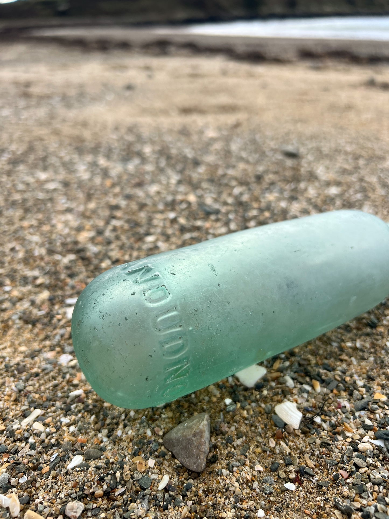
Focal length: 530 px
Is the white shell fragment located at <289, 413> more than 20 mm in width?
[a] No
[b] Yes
[a]
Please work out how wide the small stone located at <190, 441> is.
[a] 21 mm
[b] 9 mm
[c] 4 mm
[a]
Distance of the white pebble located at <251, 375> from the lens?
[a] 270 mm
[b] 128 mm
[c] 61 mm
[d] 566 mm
[a]
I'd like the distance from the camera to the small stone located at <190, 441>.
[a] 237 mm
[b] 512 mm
[a]
